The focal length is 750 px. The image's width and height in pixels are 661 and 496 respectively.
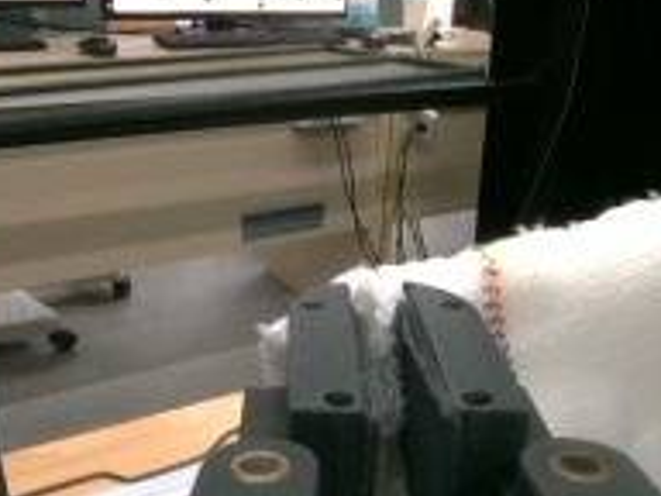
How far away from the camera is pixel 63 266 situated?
145.1cm

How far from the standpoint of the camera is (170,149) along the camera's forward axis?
58.92 inches

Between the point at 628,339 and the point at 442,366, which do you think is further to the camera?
the point at 628,339

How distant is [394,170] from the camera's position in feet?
5.888

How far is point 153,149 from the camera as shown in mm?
1476

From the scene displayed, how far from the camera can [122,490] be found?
1.477 feet

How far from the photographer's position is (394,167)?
5.881ft

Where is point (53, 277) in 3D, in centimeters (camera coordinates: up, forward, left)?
(-5.8, 144.6, 54.6)

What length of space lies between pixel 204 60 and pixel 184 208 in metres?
0.298

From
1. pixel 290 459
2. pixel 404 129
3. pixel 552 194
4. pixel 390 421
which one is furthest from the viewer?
pixel 404 129

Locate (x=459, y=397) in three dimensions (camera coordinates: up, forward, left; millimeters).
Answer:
(-15, 74, -13)

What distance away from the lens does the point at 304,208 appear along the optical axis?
171.6 centimetres

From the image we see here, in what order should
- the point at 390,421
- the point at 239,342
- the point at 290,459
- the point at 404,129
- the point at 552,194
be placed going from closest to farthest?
the point at 290,459 < the point at 390,421 < the point at 552,194 < the point at 404,129 < the point at 239,342

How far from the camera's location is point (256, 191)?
1.634 meters

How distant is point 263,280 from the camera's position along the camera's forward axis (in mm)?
2279

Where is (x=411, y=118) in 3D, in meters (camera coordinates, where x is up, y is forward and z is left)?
(0.294, 1.759, -0.183)

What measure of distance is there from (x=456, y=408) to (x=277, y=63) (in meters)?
1.530

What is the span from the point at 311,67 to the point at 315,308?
1.512 meters

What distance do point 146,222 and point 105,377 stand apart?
433 mm

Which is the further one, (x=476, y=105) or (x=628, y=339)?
(x=476, y=105)

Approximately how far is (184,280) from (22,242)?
876 millimetres

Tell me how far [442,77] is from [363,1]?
0.630 metres

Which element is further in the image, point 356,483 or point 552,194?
point 552,194
